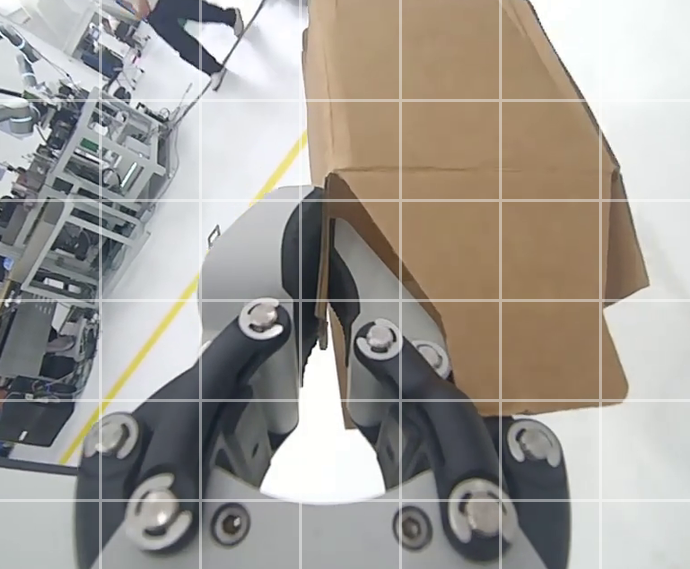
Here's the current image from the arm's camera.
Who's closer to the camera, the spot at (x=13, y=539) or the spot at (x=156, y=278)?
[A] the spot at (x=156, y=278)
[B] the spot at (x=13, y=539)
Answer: [B] the spot at (x=13, y=539)
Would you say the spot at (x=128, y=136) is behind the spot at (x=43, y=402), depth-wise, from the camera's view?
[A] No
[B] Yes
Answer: [B] Yes
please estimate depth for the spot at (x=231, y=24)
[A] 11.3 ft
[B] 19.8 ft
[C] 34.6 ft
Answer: [A] 11.3 ft
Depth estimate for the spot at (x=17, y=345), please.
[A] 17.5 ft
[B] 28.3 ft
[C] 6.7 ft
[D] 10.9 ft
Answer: [D] 10.9 ft
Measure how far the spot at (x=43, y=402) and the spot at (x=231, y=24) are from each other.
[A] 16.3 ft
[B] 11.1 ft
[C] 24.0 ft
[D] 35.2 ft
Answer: [B] 11.1 ft
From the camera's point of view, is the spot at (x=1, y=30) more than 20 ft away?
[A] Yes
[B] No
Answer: [B] No
